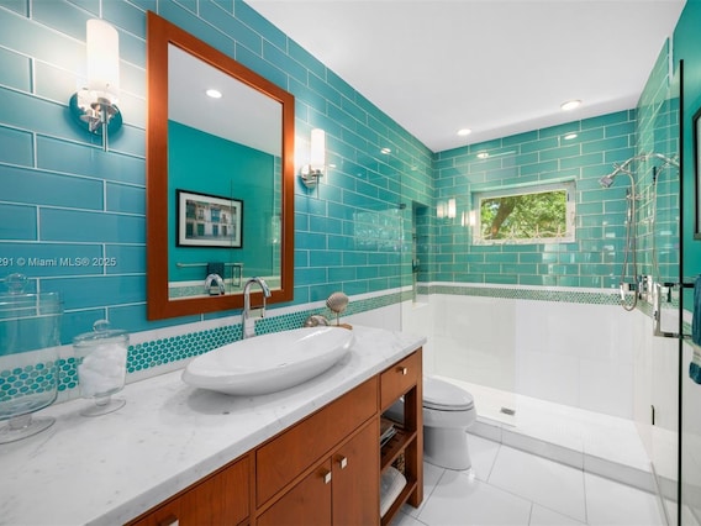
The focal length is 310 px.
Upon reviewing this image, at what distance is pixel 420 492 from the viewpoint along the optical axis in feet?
5.45

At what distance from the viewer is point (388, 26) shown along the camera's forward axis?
1.62 m

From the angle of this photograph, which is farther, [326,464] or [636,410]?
[636,410]

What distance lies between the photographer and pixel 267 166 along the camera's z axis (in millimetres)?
1568

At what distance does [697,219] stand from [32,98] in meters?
2.41

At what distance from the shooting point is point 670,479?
1.50 metres

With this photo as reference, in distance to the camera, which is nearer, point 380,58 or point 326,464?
point 326,464

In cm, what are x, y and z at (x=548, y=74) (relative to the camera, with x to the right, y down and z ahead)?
(131, -124, 200)

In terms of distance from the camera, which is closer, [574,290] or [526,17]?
[526,17]

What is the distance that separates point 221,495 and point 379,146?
239 centimetres

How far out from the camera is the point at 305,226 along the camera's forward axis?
1.80 meters

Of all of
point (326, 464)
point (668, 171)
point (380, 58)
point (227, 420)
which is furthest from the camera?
point (380, 58)

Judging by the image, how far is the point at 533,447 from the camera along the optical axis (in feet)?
6.97

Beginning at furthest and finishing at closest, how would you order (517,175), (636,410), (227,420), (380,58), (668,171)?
(517,175)
(636,410)
(380,58)
(668,171)
(227,420)

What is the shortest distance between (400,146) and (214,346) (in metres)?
2.30

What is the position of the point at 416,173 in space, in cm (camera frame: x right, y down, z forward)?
(66, -90, 305)

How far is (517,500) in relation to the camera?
170 cm

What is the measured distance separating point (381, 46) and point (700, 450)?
2.38 m

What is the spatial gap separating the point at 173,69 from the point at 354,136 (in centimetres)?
125

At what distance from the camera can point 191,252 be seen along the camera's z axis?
1.25 metres

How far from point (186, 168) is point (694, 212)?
215 centimetres

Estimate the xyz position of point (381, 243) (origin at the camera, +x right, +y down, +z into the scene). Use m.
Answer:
(0.26, -0.16, 2.49)

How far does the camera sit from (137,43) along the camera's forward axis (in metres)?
1.09
